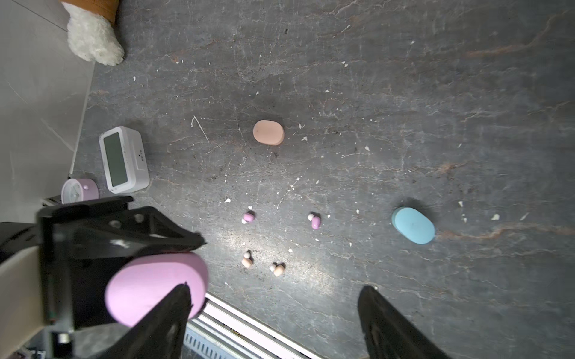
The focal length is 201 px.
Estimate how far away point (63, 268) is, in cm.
13.2
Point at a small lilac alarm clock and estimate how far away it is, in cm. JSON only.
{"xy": [79, 189], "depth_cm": 50.5}
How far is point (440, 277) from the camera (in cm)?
32.5
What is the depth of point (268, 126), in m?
0.378
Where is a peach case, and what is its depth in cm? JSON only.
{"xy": [268, 132], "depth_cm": 37.8}
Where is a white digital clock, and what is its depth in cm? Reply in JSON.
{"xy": [124, 159], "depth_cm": 44.8}
